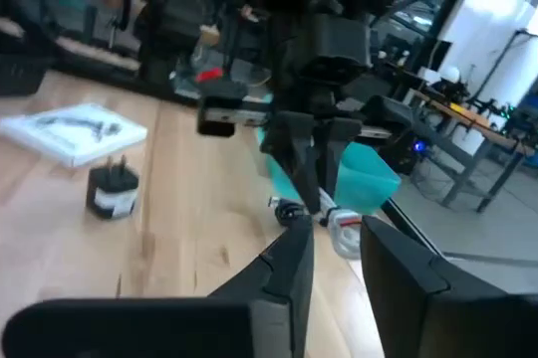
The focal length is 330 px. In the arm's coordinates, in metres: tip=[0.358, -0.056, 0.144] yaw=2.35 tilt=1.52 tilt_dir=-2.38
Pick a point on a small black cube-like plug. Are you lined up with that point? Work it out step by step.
Small black cube-like plug: pixel (113, 180)
Spot straight below the gripper: below the image
Error right in the image ~ -0.149 m
Error up in the image ~ 0.156 m
Image right, in the arm's axes = (cos(yaw), sin(yaw)) = (cos(2.35), sin(2.35)) = (-0.703, 0.711)
Image up, in the arm's axes = (-sin(yaw), cos(yaw)) = (-0.711, -0.703)
Move = error right * image right + error up * image up = -0.149 * (-0.703, 0.711) + 0.156 * (-0.711, -0.703) = (-0.006, -0.216) m
Target = tip + move = (0.358, -0.056) + (-0.006, -0.216) = (0.352, -0.272) m
Distance to move = sqrt((-0.006)**2 + (-0.216)**2) = 0.216 m
Lined up (within 0.02 m)? 0.216 >= 0.02, so no
